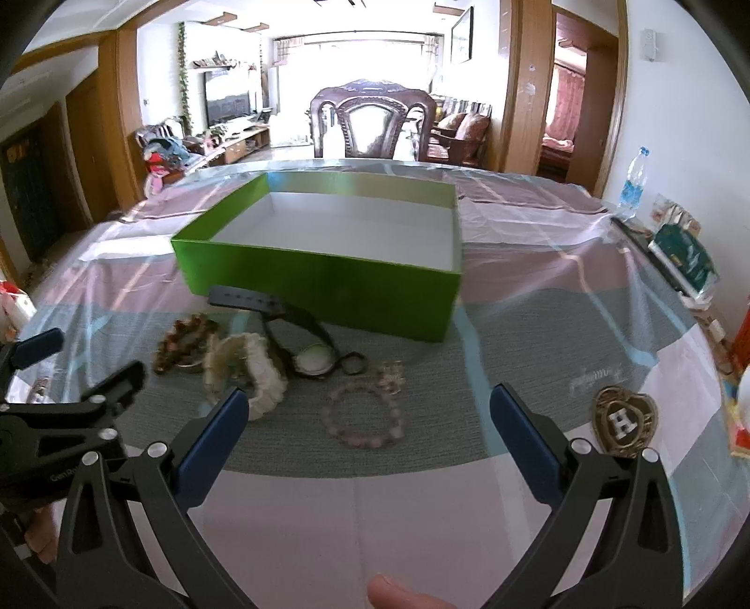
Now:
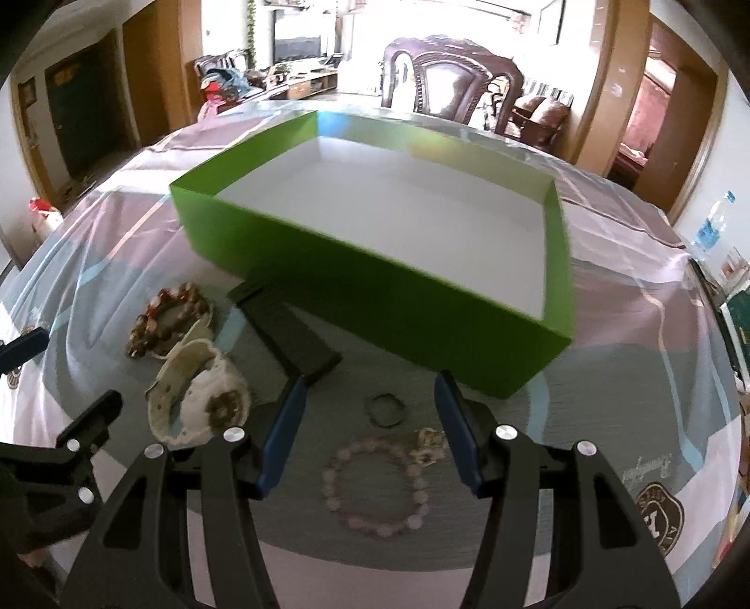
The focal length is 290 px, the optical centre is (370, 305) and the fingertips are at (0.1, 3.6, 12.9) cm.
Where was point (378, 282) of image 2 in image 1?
[328, 274]
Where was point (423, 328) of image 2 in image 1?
[364, 299]
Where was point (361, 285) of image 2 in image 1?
[319, 280]
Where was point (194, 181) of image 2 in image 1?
[189, 233]
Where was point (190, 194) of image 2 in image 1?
[189, 242]
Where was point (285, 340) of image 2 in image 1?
[277, 331]
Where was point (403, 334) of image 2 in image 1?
[353, 309]
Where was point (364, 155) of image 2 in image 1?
[308, 201]
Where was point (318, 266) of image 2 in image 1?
[289, 274]
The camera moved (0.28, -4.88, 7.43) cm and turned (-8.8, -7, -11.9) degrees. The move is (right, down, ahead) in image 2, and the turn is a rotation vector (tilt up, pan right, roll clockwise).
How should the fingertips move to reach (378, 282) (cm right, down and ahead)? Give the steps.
Same point in image 1: (328, 274)
Lens distortion: small
With the camera's turn undone = (328, 274) rotated by (8.8, 7, 11.9) degrees = (375, 224)
Shift in y = 224 - 282 = -58 px
Pixels from centre = 224 - 305 = -81 px
Depth = (focal length × move down - pixels from centre × move ahead) / shift = (290 × (-4.88) - (-81) × 7.43) / (-58) = (-1415.2 - (-601.83)) / (-58) = -813.37 / (-58) = 14.0 cm
Right of the camera = (x - centre x) × depth / focal length = (378 - 370) × 14.0 / 290 = 0.4 cm
Down from the camera = (y - centre y) × depth / focal length = (282 - 305) × 14.0 / 290 = -1.1 cm
From the fingertips = (right, down, depth) - fingertips = (0.4, -1.1, 14.0) - (0.1, 3.6, 12.9) = (0.3, -4.7, 1.1) cm
Would the fingertips close on that exact spot? no
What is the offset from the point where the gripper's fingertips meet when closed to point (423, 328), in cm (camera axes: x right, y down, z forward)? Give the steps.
Same point in image 1: (364, 299)
Lens distortion: small
With the camera's turn undone = (364, 299) rotated by (8.8, 7, 11.9) degrees = (406, 257)
Shift in y = 257 - 328 = -71 px
Pixels from centre = 257 - 305 = -48 px
Depth = (focal length × move down - pixels from centre × move ahead) / shift = (290 × (-4.88) - (-48) × 7.43) / (-71) = (-1415.2 - (-356.64)) / (-71) = -1058.56 / (-71) = 14.9 cm
Right of the camera = (x - centre x) × depth / focal length = (423 - 370) × 14.9 / 290 = 2.7 cm
Down from the camera = (y - centre y) × depth / focal length = (328 - 305) × 14.9 / 290 = 1.2 cm
From the fingertips = (right, down, depth) - fingertips = (2.7, 1.2, 14.9) - (0.1, 3.6, 12.9) = (2.6, -2.4, 2.0) cm
Would the fingertips close on that exact spot? no
